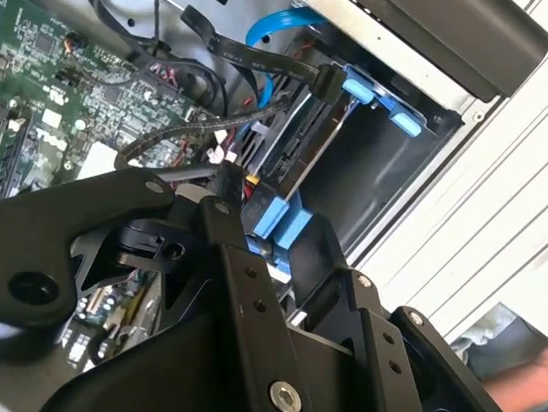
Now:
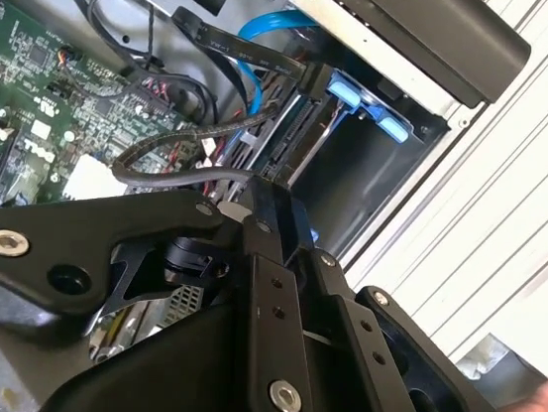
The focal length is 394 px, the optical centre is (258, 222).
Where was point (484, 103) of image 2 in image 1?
[499, 97]
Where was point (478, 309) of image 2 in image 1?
[487, 281]
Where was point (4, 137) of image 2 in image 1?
[16, 128]
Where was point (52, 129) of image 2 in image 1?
[62, 117]
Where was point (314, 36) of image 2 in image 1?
[326, 31]
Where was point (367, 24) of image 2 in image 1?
[381, 21]
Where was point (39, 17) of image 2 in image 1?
[41, 3]
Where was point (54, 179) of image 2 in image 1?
[67, 166]
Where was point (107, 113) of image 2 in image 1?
[116, 100]
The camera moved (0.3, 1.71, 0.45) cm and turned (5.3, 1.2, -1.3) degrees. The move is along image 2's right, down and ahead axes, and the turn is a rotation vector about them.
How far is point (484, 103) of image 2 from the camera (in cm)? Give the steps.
In image 1: (499, 97)
Lens distortion: small
Without the rotation = (499, 97) rotated by (-5.3, -1.2, 1.3) degrees = (485, 142)
Disparity in y = 142 - 103 = 39 px
Pixels from centre = 142 - 222 = -80 px
Depth = (focal length · move down - pixels from centre · move ahead) / disparity = (394 · 1.71 - (-80) · 0.45) / 39 = (673.74 - (-36)) / 39 = 709.74 / 39 = 18.2 cm
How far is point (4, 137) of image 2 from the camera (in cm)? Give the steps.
In image 1: (16, 128)
Lens distortion: small
Without the rotation = (16, 128) rotated by (-5.3, -1.2, 1.3) degrees = (11, 159)
Disparity in y = 159 - 137 = 22 px
Pixels from centre = 159 - 222 = -63 px
Depth = (focal length · move down - pixels from centre · move ahead) / disparity = (394 · 1.71 - (-63) · 0.45) / 22 = (673.74 - (-28.35)) / 22 = 702.09 / 22 = 31.9 cm
